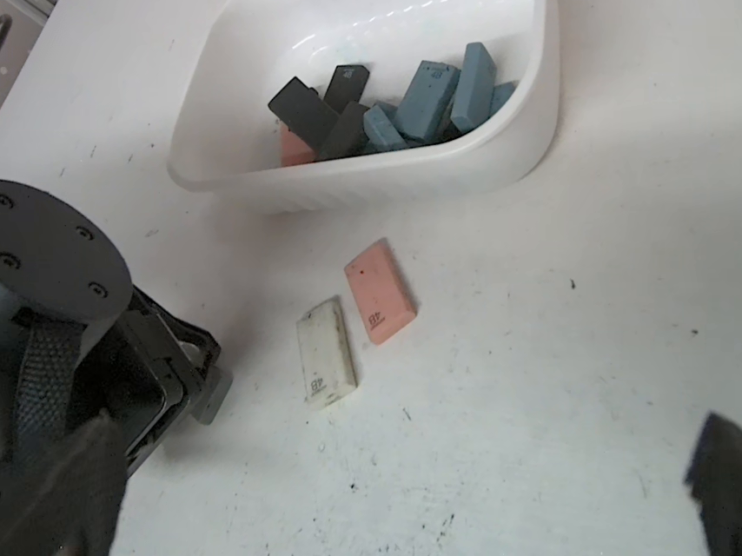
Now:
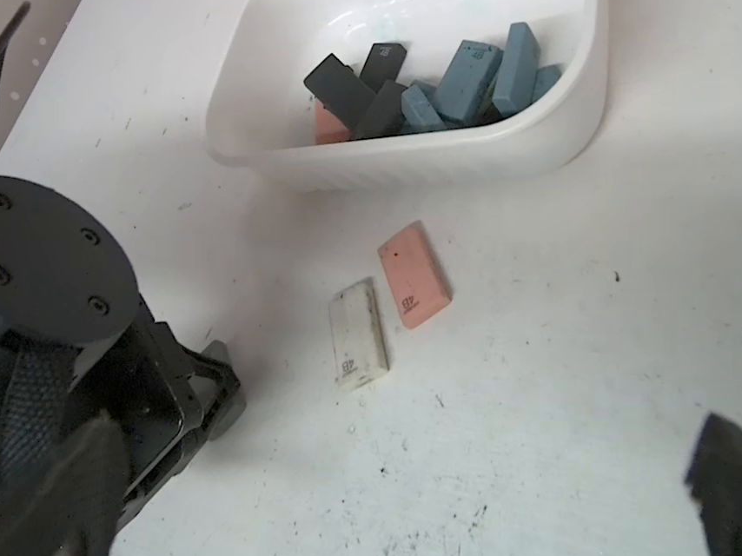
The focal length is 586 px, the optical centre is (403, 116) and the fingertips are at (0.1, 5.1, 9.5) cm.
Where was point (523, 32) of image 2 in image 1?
[479, 52]
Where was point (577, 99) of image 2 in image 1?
[529, 114]
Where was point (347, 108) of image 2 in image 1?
[312, 129]
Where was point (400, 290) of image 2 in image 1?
[366, 307]
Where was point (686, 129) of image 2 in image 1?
[634, 139]
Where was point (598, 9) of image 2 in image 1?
[546, 28]
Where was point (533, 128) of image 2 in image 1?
[489, 143]
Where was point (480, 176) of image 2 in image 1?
[440, 192]
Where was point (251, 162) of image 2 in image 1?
[218, 186]
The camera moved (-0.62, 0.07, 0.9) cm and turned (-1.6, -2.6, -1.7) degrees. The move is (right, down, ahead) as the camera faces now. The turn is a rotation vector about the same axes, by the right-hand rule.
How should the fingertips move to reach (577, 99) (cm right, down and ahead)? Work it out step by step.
Same point in image 1: (529, 114)
Lens distortion: small
With the camera's turn undone = (529, 114) rotated by (1.6, 2.6, 1.7) degrees = (557, 102)
Disparity in x = 557 - 577 = -20 px
Pixels from centre = 557 - 403 = 154 px
Depth = (focal length * move right - pixels from centre * move ahead) / disparity = (586 * (-0.62) - 154 * 0.9) / (-20) = (-363.32 - 138.6) / (-20) = -501.92 / (-20) = 25.1 cm
Right of the camera = (x - centre x) * depth / focal length = (577 - 403) * 25.1 / 586 = 7.5 cm
Down from the camera = (y - centre y) * depth / focal length = (99 - 116) * 25.1 / 586 = -0.7 cm
Offset = (right, down, depth) - fingertips = (7.5, -0.7, 25.1) - (0.1, 5.1, 9.5) = (7.4, -5.8, 15.6) cm
If I closed now, would that point be between the fingertips? no
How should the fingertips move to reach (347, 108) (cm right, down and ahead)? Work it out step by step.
Same point in image 1: (312, 129)
Lens distortion: small
With the camera's turn undone = (312, 129) rotated by (1.6, 2.6, 1.7) degrees = (339, 110)
Disparity in x = 339 - 347 = -8 px, too small to triangulate
Depth: about 35.2 cm
Right of the camera = (x - centre x) * depth / focal length = (347 - 403) * 35.2 / 586 = -3.4 cm
Down from the camera = (y - centre y) * depth / focal length = (108 - 116) * 35.2 / 586 = -0.5 cm
Offset = (right, down, depth) - fingertips = (-3.4, -0.5, 35.2) - (0.1, 5.1, 9.5) = (-3.5, -5.6, 25.7) cm
If I closed now, would that point be between the fingertips? no
